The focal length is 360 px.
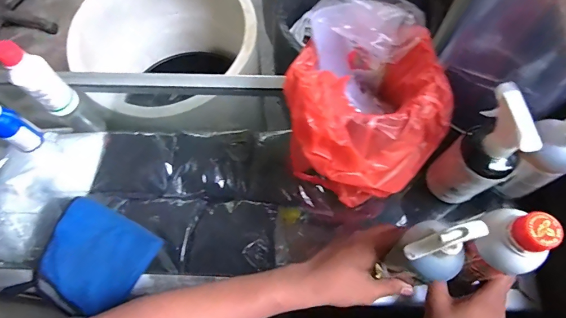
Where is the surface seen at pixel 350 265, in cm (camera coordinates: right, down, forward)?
(8.1, 12.7, 43.2)

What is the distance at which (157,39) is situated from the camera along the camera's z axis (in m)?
1.20

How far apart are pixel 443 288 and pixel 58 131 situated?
0.84 metres

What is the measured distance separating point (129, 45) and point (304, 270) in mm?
992

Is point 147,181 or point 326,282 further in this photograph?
point 147,181

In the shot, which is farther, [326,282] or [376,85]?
[376,85]

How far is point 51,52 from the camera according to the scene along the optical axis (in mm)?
1959

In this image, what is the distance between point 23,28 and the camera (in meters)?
1.90

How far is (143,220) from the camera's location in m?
0.75

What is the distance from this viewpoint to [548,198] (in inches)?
20.74

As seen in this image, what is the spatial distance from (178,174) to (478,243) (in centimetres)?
58.0

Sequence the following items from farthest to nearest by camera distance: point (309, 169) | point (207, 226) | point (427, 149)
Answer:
point (207, 226)
point (309, 169)
point (427, 149)

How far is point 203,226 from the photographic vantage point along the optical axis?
2.388 feet

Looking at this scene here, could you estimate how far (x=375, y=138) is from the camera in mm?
439

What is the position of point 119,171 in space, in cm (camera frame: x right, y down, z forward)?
(-35.0, 2.7, 77.5)

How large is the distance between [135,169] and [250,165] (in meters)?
0.24

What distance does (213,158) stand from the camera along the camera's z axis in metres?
0.78

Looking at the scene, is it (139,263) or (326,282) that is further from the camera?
(139,263)

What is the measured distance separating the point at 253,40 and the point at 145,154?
1.287 feet

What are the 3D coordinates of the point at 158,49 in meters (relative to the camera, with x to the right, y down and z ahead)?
(-0.421, -0.368, 1.228)

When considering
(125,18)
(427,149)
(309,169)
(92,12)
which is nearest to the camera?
(427,149)

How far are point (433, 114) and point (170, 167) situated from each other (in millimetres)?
557

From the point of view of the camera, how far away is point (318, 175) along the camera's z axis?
21.78 inches
